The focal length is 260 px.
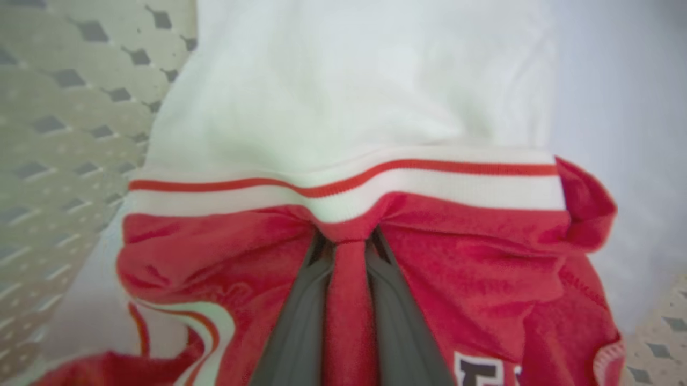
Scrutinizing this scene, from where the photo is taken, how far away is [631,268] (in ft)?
0.71

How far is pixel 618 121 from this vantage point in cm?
19.0

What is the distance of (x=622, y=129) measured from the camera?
19.1 centimetres

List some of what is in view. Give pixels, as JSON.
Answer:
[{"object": "basket", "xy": [65, 107]}, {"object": "red garment", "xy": [482, 258]}]

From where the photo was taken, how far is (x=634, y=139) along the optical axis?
19.5 centimetres

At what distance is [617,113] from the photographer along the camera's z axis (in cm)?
18.8

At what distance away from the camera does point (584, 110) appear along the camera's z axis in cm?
18.4

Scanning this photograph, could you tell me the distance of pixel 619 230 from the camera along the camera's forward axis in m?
0.21

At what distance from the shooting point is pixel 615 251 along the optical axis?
0.694 ft
